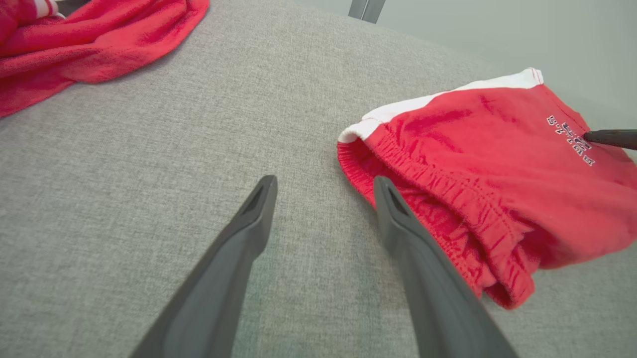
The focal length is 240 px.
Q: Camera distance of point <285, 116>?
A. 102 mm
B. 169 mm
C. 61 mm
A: B.
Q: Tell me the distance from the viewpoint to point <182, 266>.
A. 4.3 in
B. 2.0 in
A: A.
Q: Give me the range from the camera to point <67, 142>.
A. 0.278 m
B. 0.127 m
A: B.
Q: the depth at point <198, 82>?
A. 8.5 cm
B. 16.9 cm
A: B.
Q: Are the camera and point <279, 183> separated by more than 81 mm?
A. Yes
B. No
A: A.
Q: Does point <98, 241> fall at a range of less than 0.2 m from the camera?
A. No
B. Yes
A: B.
